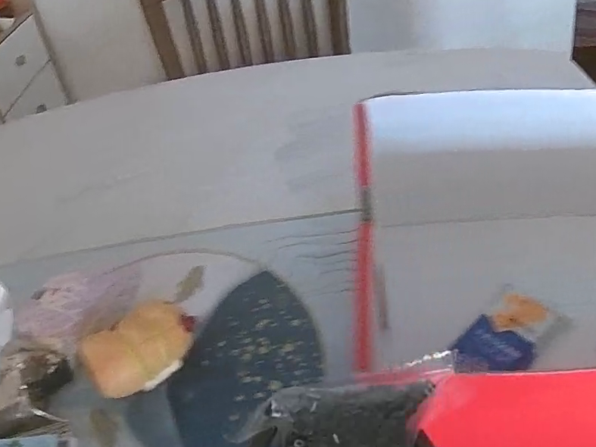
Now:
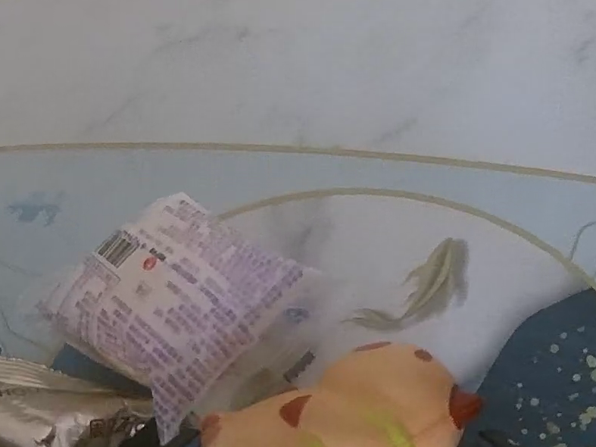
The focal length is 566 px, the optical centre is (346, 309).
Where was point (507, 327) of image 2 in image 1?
[223, 293]
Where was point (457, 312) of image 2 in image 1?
[199, 293]
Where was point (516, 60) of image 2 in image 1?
[242, 168]
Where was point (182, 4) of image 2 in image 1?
[64, 176]
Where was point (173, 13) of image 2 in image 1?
[59, 182]
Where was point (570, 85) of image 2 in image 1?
[271, 173]
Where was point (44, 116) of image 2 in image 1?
out of view
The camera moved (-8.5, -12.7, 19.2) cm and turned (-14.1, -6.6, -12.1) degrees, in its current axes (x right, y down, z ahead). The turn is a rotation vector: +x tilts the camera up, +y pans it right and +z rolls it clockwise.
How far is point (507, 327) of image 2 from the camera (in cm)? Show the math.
Match in image 1: (223, 293)
Lens distortion: small
Corrected for the turn = (223, 293) rotated by (14.1, 6.6, 12.1) degrees = (307, 133)
Parallax in x = 307 - 507 = -200 px
Pixels from centre = 307 - 346 = -39 px
Depth = (focal length · move right - pixels from centre · move ahead) / parallax = (566 · (-8.5) - (-39) · 19.2) / (-200) = (-4811 - (-748.8)) / (-200) = -4062.2 / (-200) = 20.3 cm
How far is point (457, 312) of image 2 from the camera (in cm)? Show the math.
Match in image 1: (199, 293)
Lens distortion: small
Corrected for the turn = (199, 293) rotated by (14.1, 6.6, 12.1) degrees = (283, 128)
Parallax in y = 128 - 312 = -184 px
Pixels from centre = 128 - 309 = -181 px
Depth = (focal length · move down - pixels from centre · move ahead) / parallax = (566 · (-12.7) - (-181) · 19.2) / (-184) = (-7188.2 - (-3475.2)) / (-184) = -3713 / (-184) = 20.2 cm
